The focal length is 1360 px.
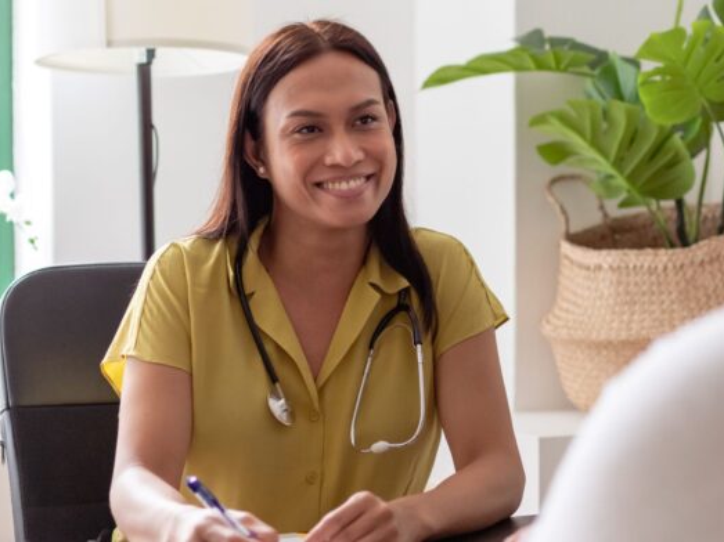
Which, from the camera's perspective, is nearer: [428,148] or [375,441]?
[375,441]

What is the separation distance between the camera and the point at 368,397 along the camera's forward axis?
69.3 inches

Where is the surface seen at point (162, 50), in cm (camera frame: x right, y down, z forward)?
(-42, -46, 285)

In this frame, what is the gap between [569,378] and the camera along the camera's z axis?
2908 mm

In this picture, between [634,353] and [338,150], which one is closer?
[338,150]

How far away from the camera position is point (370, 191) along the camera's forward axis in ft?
5.81

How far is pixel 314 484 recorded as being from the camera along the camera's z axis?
173 cm

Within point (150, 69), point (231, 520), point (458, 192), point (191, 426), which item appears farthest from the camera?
point (458, 192)

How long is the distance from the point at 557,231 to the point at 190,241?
55.7 inches

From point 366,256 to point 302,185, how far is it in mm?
155

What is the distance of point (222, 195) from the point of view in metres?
1.88

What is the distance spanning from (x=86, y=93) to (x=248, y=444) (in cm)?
160

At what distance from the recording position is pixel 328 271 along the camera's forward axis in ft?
6.02

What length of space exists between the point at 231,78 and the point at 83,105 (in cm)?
37

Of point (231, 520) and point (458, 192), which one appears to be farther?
point (458, 192)

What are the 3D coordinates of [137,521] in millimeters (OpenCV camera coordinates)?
(-248, 278, 1501)

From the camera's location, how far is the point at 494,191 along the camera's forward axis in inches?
123

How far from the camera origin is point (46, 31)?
254 cm

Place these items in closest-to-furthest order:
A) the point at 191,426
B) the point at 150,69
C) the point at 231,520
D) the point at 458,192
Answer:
1. the point at 231,520
2. the point at 191,426
3. the point at 150,69
4. the point at 458,192

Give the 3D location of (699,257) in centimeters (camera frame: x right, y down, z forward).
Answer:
(67, -3, 271)

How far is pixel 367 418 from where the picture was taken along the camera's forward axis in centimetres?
175

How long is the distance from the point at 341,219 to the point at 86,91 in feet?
5.00

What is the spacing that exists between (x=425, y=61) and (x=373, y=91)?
1636 millimetres
